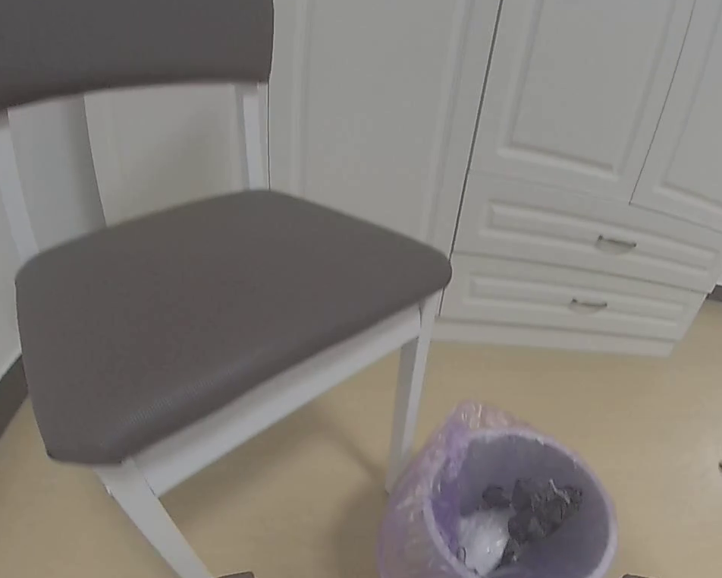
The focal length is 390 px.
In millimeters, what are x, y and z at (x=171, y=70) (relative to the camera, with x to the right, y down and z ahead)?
(-242, -283, 471)

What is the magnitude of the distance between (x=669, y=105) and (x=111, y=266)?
1031mm

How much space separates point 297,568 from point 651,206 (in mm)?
1060

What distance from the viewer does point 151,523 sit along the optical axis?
25.3cm

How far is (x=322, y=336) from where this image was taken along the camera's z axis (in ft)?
0.973

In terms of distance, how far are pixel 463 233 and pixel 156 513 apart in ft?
2.569

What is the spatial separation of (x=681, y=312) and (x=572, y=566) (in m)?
0.975

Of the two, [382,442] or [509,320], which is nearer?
[382,442]

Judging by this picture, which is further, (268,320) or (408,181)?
(408,181)

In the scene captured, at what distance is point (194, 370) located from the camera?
0.244 meters

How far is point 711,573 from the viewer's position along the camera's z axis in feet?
1.350

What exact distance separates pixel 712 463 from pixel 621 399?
11.46 inches

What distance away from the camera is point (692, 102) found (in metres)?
0.674

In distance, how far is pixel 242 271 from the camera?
364 mm

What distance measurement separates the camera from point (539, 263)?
2.942ft

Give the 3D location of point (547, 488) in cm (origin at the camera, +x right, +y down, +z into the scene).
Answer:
(21.9, 23.1, 38.8)

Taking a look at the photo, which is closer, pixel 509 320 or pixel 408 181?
pixel 408 181

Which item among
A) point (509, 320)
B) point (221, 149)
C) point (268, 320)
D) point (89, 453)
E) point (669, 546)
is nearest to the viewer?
point (89, 453)

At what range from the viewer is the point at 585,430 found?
751mm

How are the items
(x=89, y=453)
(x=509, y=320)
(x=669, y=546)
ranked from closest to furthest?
1. (x=89, y=453)
2. (x=669, y=546)
3. (x=509, y=320)

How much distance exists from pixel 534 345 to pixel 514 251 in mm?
315

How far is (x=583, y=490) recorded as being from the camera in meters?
0.385

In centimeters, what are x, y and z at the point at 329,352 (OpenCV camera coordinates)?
(-2.8, 5.5, 34.6)
